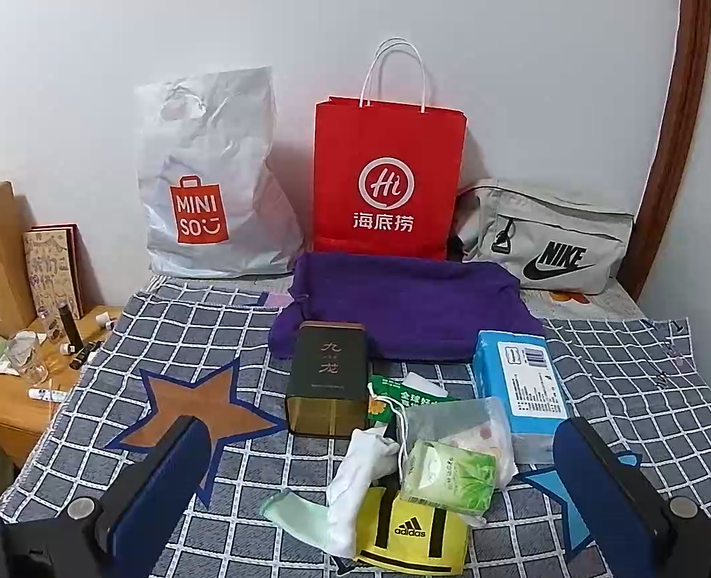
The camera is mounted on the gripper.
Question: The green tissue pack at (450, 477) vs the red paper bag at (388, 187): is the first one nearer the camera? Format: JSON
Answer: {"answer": true}

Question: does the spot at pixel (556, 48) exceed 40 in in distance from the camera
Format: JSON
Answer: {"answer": false}

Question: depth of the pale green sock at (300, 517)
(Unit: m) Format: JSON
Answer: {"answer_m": 0.286}

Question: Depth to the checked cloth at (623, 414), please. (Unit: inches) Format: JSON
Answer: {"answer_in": 17.1}

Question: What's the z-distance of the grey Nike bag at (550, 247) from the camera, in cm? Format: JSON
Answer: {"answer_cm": 65.1}

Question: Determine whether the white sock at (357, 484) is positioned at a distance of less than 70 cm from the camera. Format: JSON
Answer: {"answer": true}

